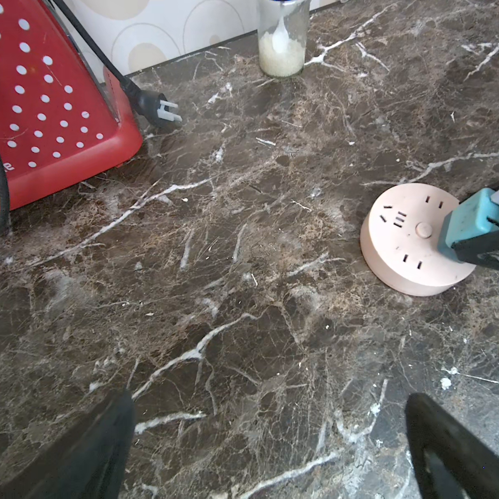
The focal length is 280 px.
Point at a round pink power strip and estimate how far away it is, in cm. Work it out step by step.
Pixel: (402, 226)
Opposite edges: (399, 185), (428, 295)
Span in pixels = sqrt((428 - 399)^2 + (295 - 185)^2) = 114 px
Real span: about 10.3 cm
Depth = focal length * real span / span in pixels = 280 * 10.3 / 114 = 25.3 cm
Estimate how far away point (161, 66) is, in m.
0.404
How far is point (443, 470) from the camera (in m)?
0.079
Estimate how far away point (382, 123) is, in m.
0.350
